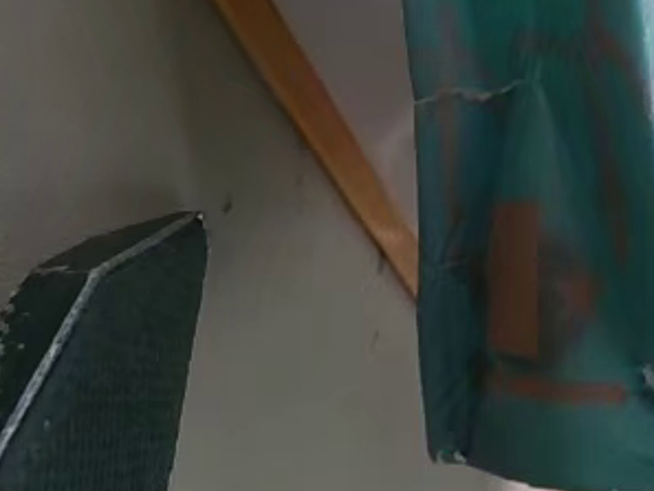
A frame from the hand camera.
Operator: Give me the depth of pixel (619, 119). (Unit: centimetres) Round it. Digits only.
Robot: 8
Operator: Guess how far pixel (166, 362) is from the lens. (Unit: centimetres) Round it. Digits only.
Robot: 9
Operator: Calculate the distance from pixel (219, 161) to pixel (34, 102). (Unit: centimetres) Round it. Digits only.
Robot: 3
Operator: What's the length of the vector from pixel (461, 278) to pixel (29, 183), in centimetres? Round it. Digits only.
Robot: 5
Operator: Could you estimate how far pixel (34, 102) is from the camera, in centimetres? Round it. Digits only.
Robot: 10
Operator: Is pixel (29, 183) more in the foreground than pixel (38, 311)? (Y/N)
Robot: N.
